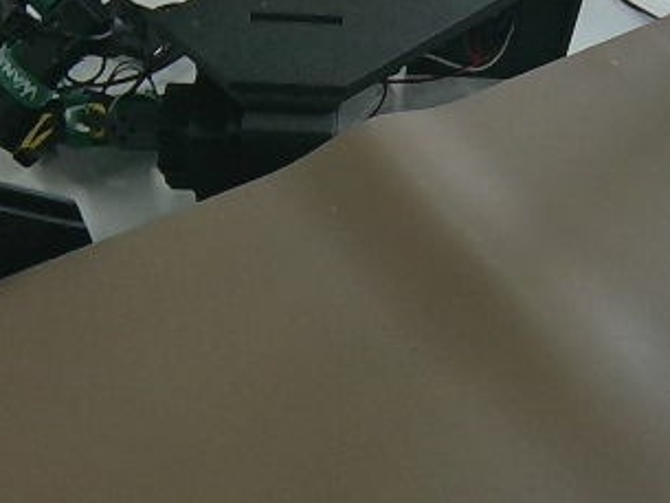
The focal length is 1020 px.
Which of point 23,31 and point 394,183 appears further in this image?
point 23,31

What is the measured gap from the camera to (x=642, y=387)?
17.83 inches

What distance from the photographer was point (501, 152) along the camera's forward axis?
1.795 ft

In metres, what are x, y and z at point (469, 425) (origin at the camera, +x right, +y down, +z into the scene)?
(0.059, 0.077, 0.445)

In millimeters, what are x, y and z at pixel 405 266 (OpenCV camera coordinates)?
(35, 8, 502)

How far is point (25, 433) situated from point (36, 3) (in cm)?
31.0

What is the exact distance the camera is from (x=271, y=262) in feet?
1.665

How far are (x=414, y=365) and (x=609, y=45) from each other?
0.253 m

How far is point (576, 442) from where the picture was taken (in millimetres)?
437

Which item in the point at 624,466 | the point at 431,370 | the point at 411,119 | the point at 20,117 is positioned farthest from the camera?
the point at 20,117

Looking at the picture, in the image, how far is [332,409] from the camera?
1.487 ft

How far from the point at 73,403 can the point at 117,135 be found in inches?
8.33

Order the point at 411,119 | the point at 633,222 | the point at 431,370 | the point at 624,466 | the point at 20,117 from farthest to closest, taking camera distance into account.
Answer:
the point at 20,117
the point at 411,119
the point at 633,222
the point at 431,370
the point at 624,466

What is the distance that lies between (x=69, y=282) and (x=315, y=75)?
0.558 ft

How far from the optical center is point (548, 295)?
0.487 m

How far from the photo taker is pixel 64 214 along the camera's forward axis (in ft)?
1.678

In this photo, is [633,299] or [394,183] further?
[394,183]

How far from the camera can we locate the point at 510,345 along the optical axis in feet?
1.541

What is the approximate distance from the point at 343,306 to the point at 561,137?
0.532 ft

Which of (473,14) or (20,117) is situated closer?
(473,14)

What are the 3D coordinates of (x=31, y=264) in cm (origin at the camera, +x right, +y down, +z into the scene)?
(-14.8, 0.7, 51.4)

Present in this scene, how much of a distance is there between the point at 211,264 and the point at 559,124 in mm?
206

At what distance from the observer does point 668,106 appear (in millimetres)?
565
